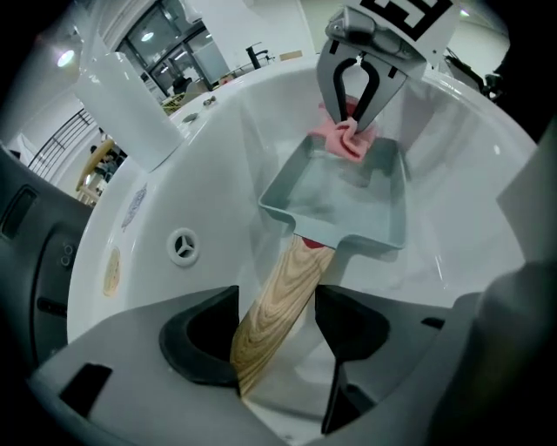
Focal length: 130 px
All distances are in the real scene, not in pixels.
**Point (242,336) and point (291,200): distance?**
Approx. 17 cm

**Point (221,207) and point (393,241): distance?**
Approx. 18 cm

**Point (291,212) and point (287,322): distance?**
Approx. 13 cm

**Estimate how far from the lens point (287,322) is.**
Approx. 7 cm

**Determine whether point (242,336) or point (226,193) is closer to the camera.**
Point (242,336)

